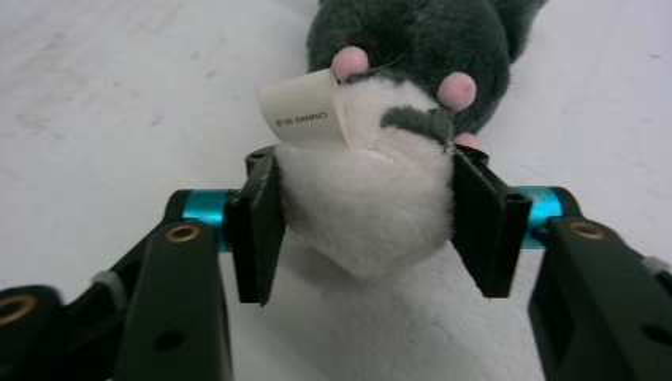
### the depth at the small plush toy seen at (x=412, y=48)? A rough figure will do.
10 centimeters

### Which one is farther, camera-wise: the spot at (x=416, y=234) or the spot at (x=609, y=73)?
the spot at (x=609, y=73)

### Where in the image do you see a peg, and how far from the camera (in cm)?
peg not found

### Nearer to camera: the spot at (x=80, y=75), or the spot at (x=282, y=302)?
the spot at (x=282, y=302)

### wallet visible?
no

